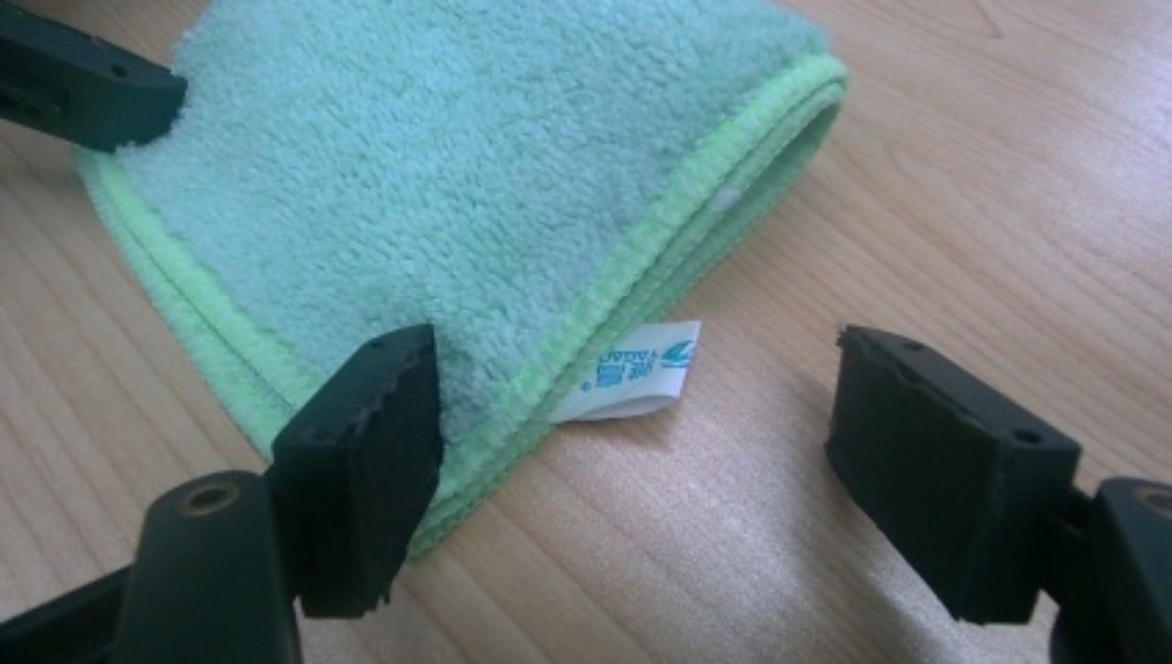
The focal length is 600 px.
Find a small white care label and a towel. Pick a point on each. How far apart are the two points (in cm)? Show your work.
Small white care label: at (631, 383), depth ≈ 10.1 cm
Towel: at (476, 167), depth ≈ 10.9 cm
Offset across the image ≈ 4.7 cm
Depth offset = 10.9 − 10.1 = 0.8 cm
Total distance = √(offset across the image² + depth offset²) = √(4.7² + 0.8²) = 4.8 cm
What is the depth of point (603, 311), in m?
0.087
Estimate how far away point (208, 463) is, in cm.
10.7
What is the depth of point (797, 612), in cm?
9.3
